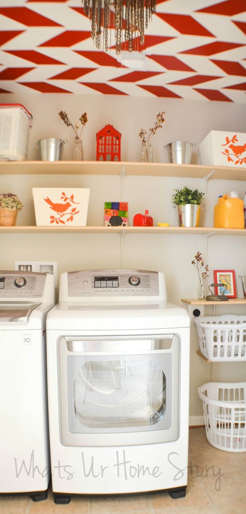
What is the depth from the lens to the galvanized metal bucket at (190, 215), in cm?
229.7
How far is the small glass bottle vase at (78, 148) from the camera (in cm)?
234.8
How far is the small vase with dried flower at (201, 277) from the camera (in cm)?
254.7
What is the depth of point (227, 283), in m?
2.562
